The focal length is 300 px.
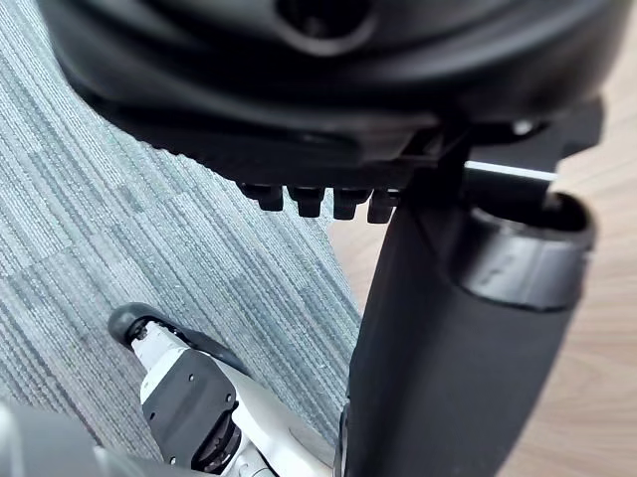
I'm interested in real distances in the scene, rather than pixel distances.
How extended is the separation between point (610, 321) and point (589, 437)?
9.9 centimetres

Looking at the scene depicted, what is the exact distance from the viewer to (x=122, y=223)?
44.1 centimetres

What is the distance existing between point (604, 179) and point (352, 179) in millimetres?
145

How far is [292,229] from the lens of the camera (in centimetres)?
52.6

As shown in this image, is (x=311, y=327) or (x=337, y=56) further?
(x=311, y=327)

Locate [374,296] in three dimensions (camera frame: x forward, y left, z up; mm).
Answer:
(68, -10, -10)

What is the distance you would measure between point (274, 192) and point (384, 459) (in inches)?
3.67

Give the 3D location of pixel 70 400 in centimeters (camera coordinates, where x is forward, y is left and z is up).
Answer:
(37.6, 33.4, -18.9)

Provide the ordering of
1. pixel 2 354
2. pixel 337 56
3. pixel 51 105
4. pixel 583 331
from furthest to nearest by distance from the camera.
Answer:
pixel 51 105 > pixel 2 354 > pixel 583 331 > pixel 337 56

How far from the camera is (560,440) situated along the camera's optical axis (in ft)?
0.722

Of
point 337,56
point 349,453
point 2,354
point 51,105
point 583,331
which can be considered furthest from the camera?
point 51,105

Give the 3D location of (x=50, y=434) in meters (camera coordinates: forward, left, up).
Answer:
(0.077, 0.075, -0.048)

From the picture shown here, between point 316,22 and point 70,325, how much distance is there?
0.515 metres

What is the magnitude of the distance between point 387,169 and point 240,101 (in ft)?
0.100

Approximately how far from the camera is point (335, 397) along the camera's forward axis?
48.0cm

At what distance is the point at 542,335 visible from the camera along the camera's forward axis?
0.138 ft

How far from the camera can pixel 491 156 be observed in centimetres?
4.4

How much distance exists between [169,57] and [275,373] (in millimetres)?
475

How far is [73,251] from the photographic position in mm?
415

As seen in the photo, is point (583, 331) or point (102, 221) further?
point (102, 221)

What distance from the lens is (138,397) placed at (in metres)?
0.399

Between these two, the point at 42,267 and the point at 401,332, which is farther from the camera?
the point at 42,267

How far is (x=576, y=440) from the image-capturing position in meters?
0.208
